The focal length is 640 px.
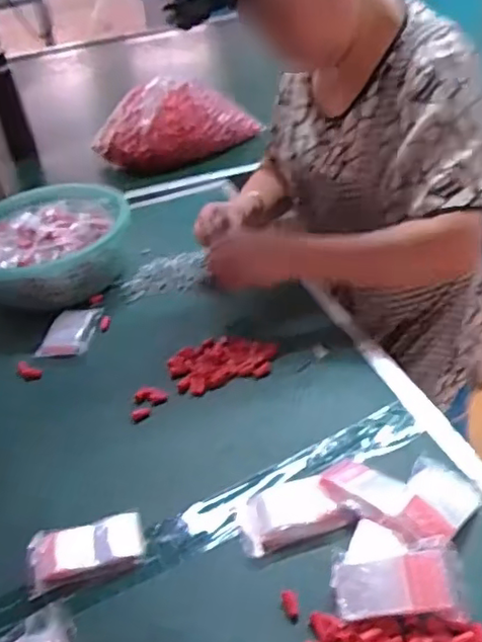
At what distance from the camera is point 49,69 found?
2291mm

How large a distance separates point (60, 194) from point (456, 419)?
0.83m

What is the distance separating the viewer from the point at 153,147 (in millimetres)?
1409

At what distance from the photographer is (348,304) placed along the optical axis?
41.72 inches

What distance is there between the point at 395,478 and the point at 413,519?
6.9cm

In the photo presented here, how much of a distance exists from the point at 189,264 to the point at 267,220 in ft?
0.66

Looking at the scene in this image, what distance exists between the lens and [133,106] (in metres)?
1.50

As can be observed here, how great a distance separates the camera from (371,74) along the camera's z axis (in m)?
0.98

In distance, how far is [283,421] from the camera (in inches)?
31.75

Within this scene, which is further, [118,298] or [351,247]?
[118,298]

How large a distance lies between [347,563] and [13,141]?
1382 mm

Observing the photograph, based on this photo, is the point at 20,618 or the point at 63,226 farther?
the point at 63,226

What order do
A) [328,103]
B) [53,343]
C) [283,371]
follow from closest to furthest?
[283,371], [53,343], [328,103]

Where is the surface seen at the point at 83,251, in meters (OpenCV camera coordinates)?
(-0.244, -0.106, 1.015)

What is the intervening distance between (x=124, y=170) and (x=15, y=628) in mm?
1120

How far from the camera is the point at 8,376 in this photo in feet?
2.89

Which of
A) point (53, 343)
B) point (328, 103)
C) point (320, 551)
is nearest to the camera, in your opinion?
point (320, 551)

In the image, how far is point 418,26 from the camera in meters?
0.93

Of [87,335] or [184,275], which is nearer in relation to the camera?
[87,335]

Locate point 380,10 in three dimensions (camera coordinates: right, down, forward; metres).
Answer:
(0.190, -0.419, 0.920)

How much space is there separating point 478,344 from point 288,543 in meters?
0.62

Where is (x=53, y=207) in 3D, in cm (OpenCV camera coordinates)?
(-33.5, -20.1, 117.5)

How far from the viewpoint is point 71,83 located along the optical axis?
2.45 meters
